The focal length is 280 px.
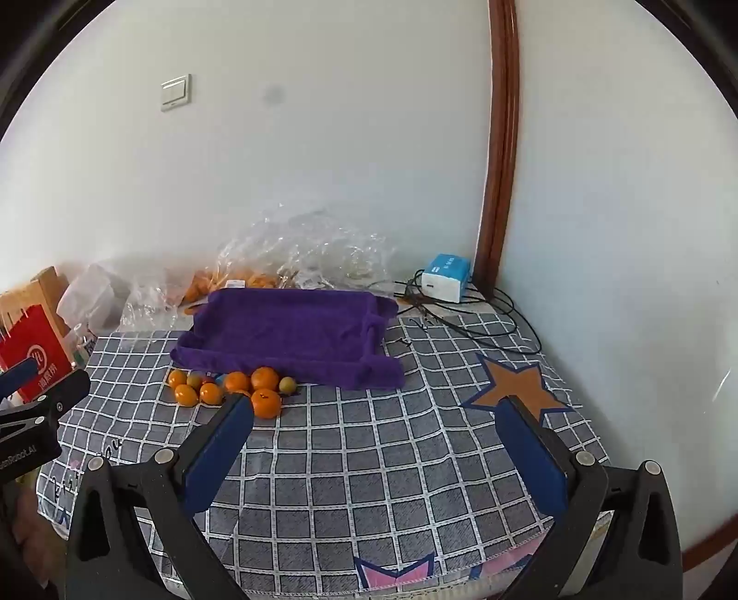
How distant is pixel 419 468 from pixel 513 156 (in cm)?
67.9

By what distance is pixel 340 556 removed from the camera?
0.205 meters

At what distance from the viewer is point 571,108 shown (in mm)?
330

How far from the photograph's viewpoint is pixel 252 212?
603 mm

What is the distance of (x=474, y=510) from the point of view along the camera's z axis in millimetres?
239

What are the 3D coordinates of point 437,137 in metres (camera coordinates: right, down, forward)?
(0.149, -0.421, 0.574)

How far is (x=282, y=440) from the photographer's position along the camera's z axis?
317mm

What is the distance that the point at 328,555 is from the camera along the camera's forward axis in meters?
0.205

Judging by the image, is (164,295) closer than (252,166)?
Yes

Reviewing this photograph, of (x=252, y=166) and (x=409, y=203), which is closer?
(x=252, y=166)

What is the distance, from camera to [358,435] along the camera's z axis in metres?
0.335

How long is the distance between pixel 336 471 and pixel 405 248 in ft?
1.859

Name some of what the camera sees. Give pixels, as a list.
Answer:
- fruits (230,387)

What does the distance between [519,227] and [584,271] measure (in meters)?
0.235

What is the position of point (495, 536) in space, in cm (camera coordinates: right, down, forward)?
(12.7, 23.4, 21.1)

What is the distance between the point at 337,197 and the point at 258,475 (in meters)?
0.580

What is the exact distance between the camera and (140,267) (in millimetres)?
604

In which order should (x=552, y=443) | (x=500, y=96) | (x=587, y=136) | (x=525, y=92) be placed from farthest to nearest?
(x=500, y=96) > (x=525, y=92) > (x=587, y=136) > (x=552, y=443)
